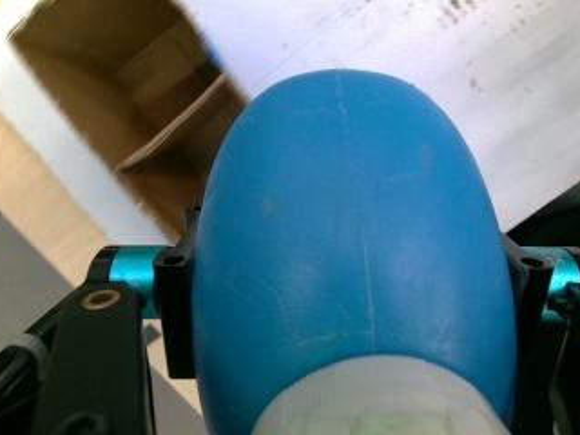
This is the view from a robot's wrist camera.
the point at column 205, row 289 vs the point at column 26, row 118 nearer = point at column 205, row 289
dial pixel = Dial not found
